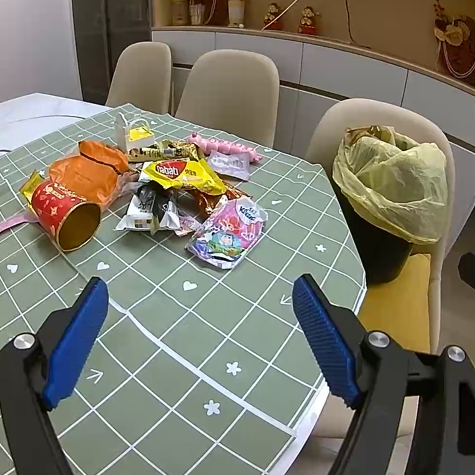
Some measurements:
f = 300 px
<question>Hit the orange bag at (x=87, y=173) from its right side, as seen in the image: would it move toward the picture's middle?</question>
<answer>no</answer>
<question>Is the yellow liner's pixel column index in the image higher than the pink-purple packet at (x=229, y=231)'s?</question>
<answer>yes</answer>
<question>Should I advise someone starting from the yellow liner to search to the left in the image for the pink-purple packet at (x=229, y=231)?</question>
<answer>yes</answer>
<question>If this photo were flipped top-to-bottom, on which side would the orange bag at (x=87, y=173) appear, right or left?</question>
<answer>left</answer>
